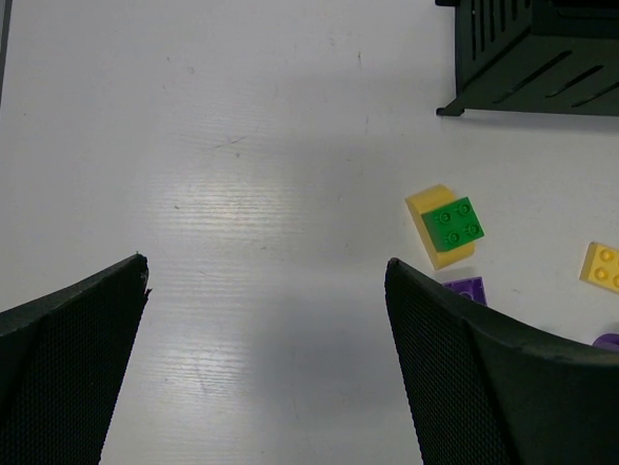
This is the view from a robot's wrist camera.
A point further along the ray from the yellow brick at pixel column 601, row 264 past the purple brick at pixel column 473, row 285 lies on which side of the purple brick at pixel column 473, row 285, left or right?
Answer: left
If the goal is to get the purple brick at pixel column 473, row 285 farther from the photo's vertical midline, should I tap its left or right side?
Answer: left
